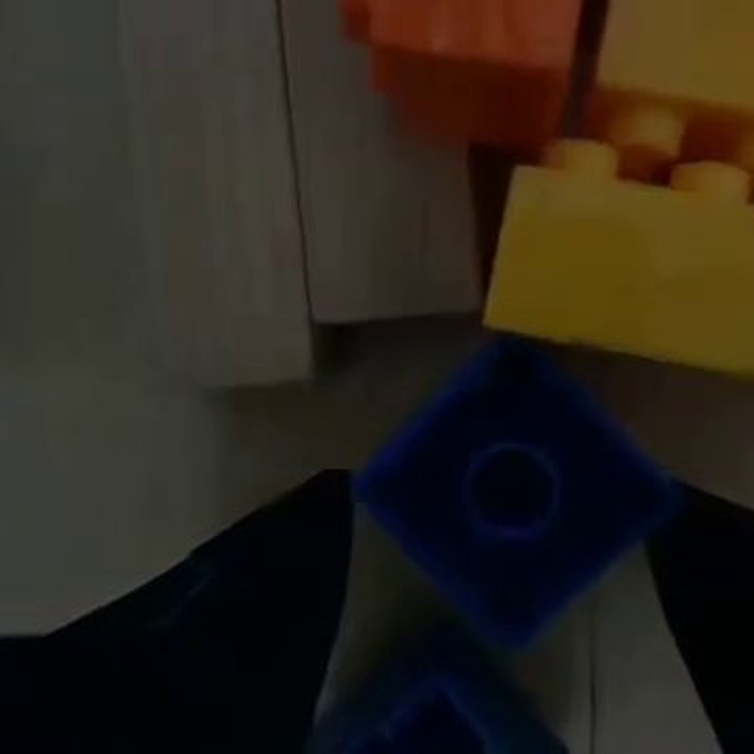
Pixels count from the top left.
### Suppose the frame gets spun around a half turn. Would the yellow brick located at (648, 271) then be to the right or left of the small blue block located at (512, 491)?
left

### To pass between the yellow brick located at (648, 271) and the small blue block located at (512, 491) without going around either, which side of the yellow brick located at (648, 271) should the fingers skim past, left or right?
left

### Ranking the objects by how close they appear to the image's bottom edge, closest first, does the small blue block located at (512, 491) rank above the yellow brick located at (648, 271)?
yes

